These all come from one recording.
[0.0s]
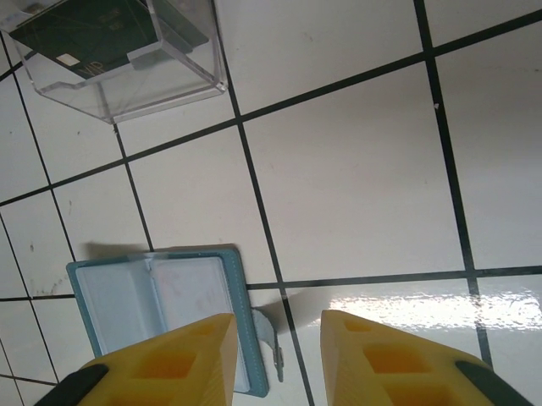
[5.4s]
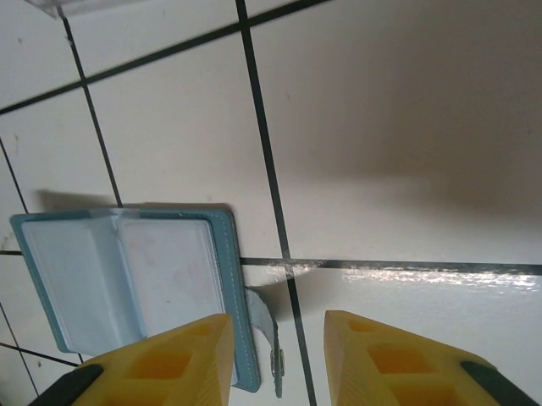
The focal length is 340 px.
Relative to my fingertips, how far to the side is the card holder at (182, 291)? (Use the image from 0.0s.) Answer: left: 0.062m
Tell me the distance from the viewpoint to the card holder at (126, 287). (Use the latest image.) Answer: 0.197m
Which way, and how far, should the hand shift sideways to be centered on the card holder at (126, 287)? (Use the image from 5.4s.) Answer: left: 0.088m
